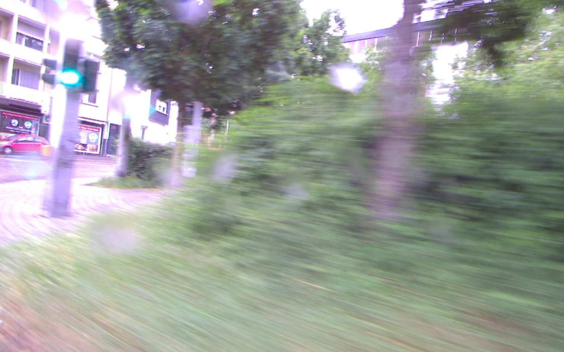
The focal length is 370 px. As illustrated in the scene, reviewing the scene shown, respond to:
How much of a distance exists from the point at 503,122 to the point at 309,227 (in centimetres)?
180

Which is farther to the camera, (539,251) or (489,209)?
(489,209)

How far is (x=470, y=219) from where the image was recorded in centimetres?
289

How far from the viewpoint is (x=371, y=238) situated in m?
2.80

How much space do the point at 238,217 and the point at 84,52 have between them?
5.39 metres

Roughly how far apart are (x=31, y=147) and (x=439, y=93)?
32503mm

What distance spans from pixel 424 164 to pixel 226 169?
1802mm

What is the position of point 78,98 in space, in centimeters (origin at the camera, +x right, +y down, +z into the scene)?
(-363, -133, 698)

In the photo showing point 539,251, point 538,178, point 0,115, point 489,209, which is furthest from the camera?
point 0,115

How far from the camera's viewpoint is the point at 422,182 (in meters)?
3.03

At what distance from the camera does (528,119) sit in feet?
9.67

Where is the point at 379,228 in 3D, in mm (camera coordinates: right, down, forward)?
(744, 389, 2769)

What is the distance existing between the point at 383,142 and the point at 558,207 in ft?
4.62

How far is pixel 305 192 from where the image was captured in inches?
120

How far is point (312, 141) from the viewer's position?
11.0 feet

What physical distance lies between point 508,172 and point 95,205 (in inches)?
321

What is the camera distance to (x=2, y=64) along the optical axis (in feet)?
96.6

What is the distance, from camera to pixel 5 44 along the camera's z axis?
93.8ft

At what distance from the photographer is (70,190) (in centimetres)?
705

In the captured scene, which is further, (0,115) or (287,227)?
(0,115)

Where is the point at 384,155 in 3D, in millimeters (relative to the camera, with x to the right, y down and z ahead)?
(826, -159, 2919)

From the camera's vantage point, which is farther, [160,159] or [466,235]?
[160,159]

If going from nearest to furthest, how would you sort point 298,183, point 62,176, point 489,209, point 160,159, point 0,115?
1. point 489,209
2. point 298,183
3. point 62,176
4. point 160,159
5. point 0,115
